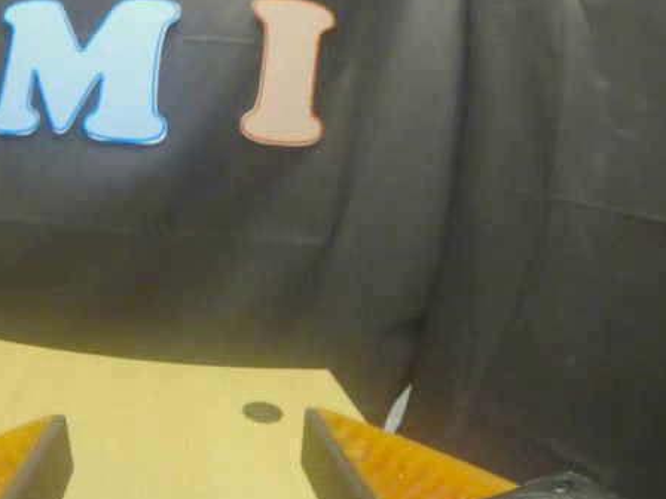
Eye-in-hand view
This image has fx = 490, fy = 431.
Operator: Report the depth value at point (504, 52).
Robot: approx. 73.6 cm
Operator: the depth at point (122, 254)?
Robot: approx. 72.4 cm
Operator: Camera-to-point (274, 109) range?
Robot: approx. 75.6 cm
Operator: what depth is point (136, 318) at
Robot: approx. 75.0 cm
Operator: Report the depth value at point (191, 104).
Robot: approx. 71.5 cm
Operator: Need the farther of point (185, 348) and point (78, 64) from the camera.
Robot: point (185, 348)
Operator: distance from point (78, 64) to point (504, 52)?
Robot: approx. 74.7 cm
